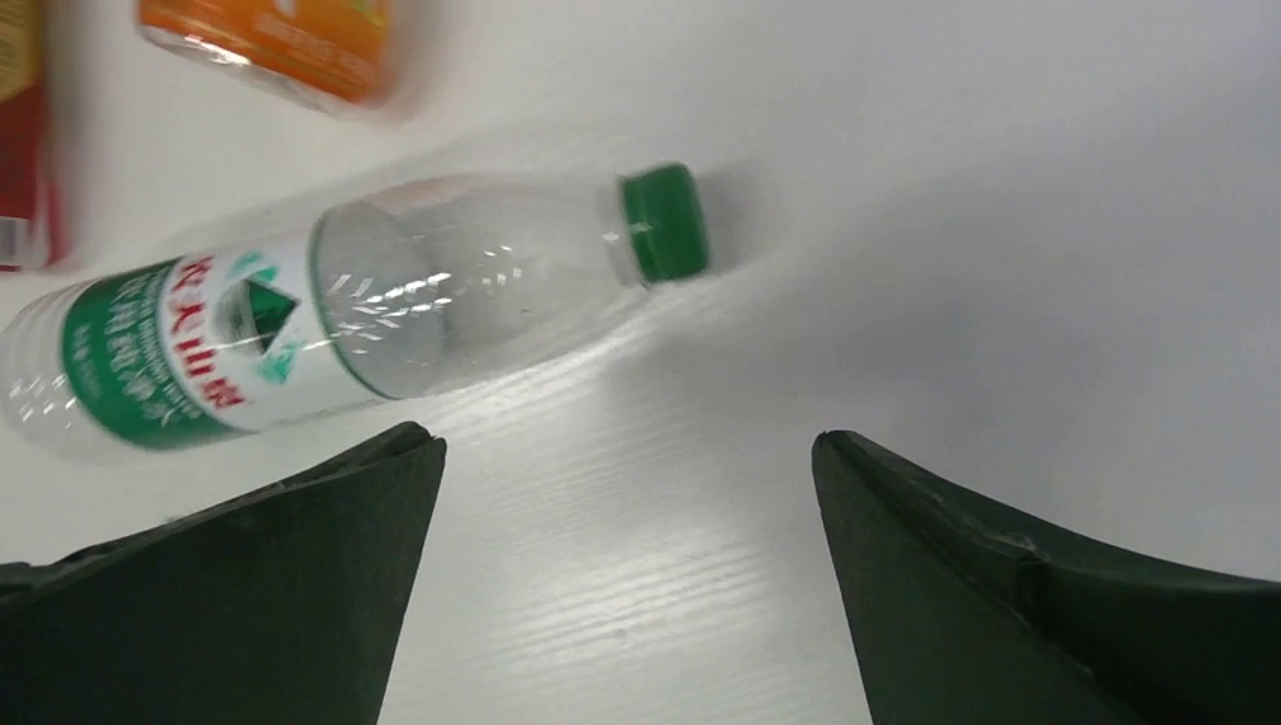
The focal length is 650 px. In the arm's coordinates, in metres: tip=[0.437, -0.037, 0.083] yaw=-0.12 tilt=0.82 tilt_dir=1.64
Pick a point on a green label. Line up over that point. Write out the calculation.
Green label: pixel (121, 376)
Where the gripper would land: (671, 397)
Gap right in the picture: about -0.151 m
Gap up in the picture: about 0.009 m
Picture right, in the arm's axes = (cos(yaw), sin(yaw)) = (cos(-0.12), sin(-0.12)) = (0.993, -0.120)
Picture up, in the arm's axes = (-sin(yaw), cos(yaw)) = (0.120, 0.993)
Move = gap right * picture right + gap up * picture up = -0.151 * (0.993, -0.120) + 0.009 * (0.120, 0.993) = (-0.149, 0.027) m
New position = tip + move = (0.437, -0.037) + (-0.149, 0.027) = (0.288, -0.010) m
Distance to move = sqrt((-0.149)^2 + 0.027^2) = 0.151 m
Lined up before the move (within 0.02 m)? 0.151 >= 0.02, so no
